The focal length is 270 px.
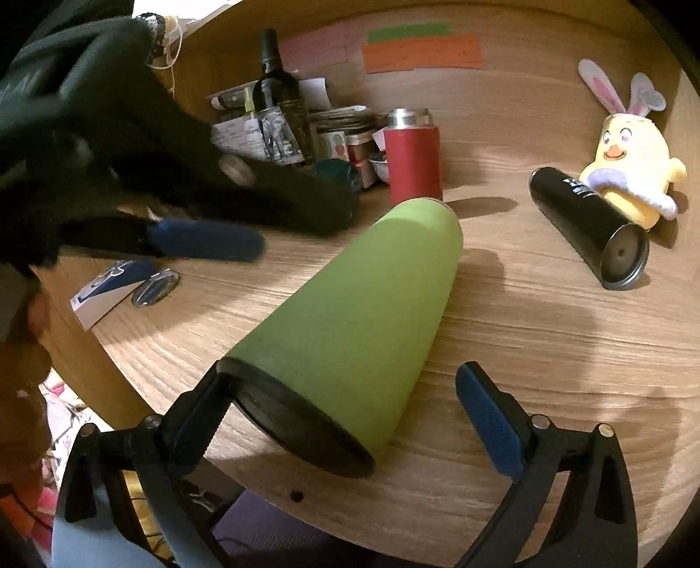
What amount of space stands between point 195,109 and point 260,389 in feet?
1.686

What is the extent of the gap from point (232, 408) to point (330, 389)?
0.092 meters

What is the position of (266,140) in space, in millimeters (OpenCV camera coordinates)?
(-109, -209, 326)

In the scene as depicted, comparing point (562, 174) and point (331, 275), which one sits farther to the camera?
point (562, 174)

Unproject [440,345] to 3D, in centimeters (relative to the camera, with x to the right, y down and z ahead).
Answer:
(5.6, 3.3, 14.8)

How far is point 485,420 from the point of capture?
3.08 inches

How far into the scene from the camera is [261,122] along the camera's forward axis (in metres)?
0.311

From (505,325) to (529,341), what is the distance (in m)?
0.020

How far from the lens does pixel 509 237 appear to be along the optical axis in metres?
0.241

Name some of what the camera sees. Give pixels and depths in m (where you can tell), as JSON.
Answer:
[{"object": "plush chick", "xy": [630, 162]}, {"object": "counter", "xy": [547, 341], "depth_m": 0.129}, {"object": "cup", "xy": [363, 306], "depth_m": 0.093}]

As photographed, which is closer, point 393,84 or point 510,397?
point 510,397

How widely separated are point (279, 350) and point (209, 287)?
0.209 meters

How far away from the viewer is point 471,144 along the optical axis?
0.384 metres

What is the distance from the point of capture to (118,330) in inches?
8.28

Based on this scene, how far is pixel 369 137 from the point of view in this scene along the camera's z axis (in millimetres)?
381

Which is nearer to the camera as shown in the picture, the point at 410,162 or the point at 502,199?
the point at 410,162

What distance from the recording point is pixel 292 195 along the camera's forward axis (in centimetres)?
5.9

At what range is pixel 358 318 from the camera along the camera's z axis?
0.089 m
